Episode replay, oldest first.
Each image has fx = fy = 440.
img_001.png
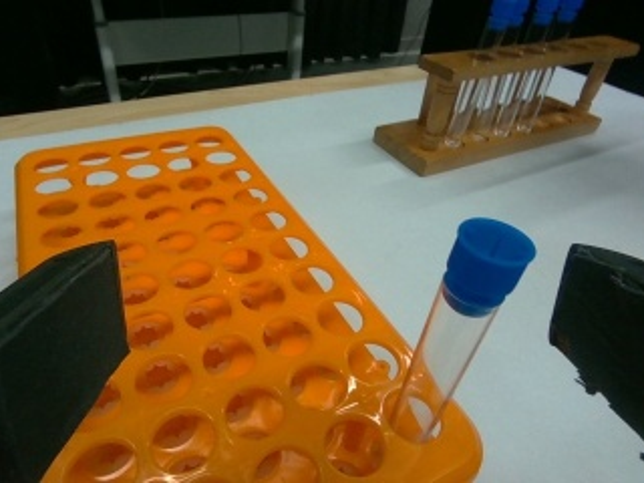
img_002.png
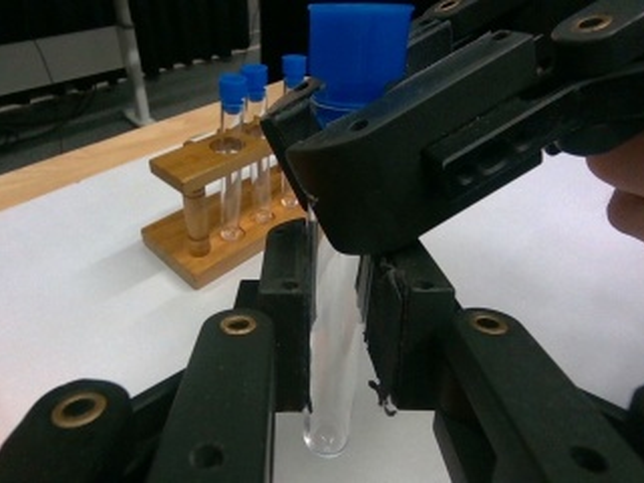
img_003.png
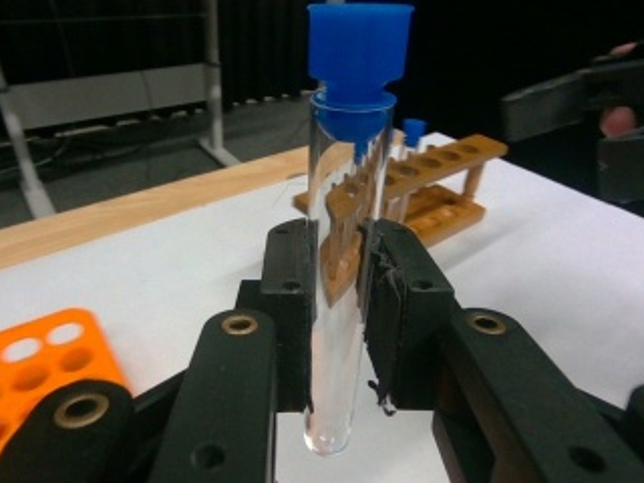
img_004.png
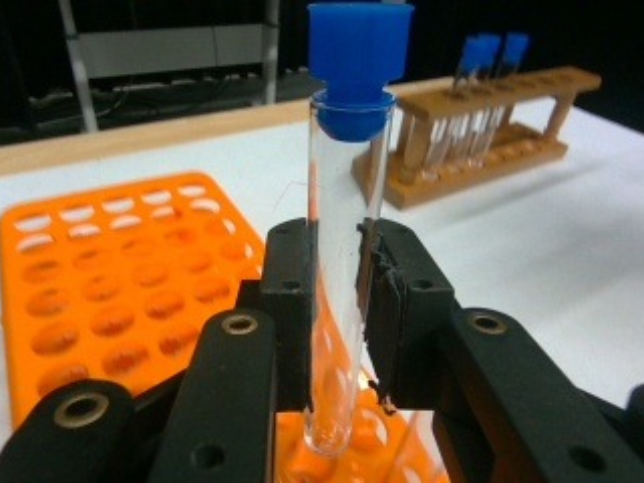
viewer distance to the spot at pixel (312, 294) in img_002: 8.2cm
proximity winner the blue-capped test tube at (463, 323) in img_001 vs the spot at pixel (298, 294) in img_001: the blue-capped test tube at (463, 323) in img_001
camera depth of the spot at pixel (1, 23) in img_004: 122.5cm
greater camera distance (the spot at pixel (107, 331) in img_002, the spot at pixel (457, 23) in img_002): the spot at pixel (107, 331) in img_002
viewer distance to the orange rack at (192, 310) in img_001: 16.6cm
